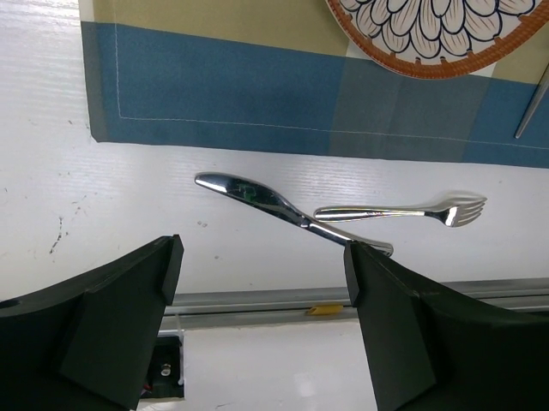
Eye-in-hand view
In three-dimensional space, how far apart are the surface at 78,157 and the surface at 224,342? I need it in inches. Approx. 9.7 inches
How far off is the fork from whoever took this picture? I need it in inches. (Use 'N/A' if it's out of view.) Approx. 13.6 inches
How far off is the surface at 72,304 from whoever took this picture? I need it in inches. Approx. 3.0 inches
